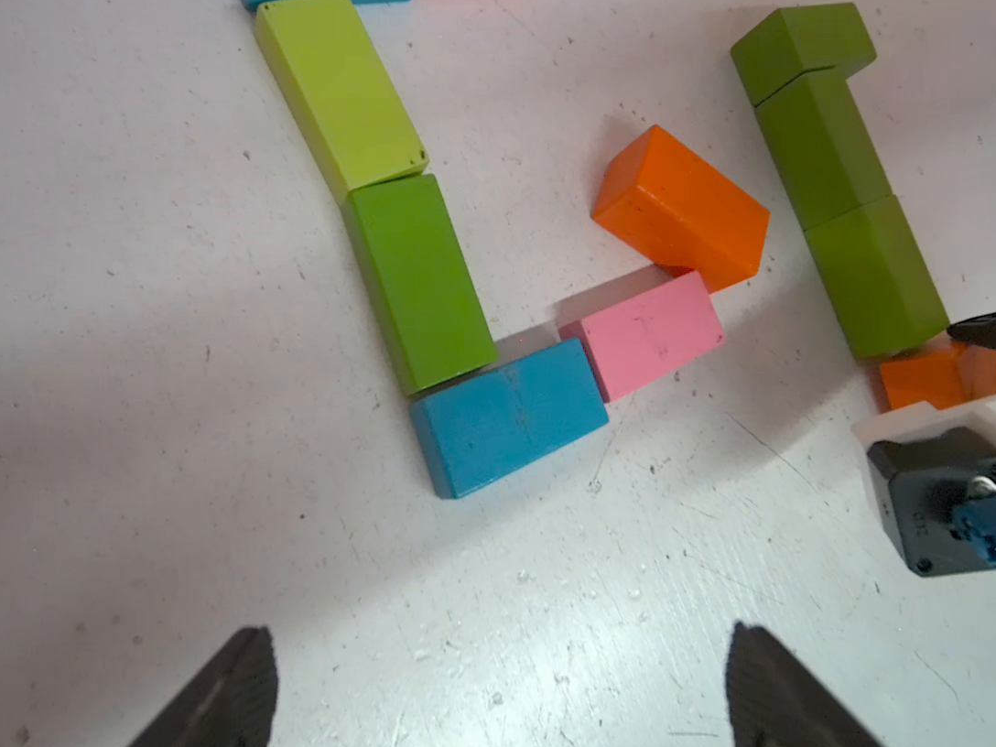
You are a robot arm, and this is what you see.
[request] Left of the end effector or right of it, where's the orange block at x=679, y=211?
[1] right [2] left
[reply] [1] right
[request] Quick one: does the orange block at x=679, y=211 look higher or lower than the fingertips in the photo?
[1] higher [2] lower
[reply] [1] higher
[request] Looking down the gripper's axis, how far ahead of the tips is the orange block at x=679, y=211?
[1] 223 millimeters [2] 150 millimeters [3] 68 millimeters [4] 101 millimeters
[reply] [2] 150 millimeters
